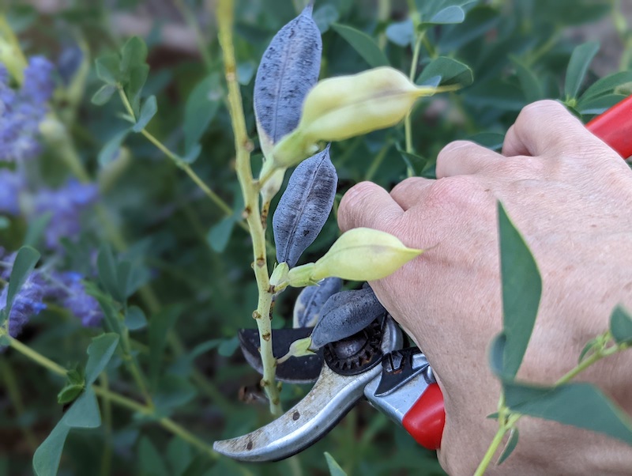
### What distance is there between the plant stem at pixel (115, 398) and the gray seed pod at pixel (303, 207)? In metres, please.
0.146

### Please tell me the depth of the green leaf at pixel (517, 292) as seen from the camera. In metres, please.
0.258

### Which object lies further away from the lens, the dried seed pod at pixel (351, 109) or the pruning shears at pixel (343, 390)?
pruning shears

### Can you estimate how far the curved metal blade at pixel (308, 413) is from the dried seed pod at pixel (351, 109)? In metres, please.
0.122

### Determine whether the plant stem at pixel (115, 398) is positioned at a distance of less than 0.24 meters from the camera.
No.

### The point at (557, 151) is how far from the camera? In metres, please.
0.344

